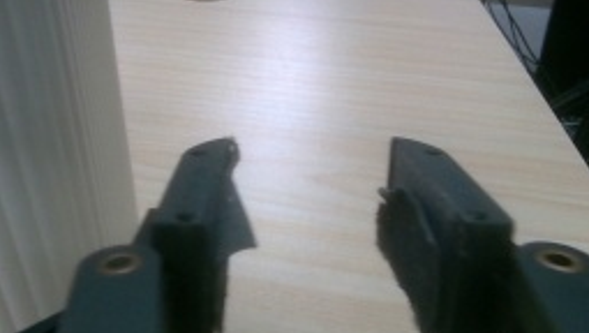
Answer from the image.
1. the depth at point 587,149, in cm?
Approximately 131 centimetres.
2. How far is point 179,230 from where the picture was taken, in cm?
The camera is 7 centimetres from point 179,230.
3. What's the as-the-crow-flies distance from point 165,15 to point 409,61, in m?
It comes to 0.19 metres.
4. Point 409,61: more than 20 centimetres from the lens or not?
yes
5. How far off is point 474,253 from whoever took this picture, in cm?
About 8 centimetres.
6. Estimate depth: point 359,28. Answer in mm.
It's roughly 389 millimetres from the lens.
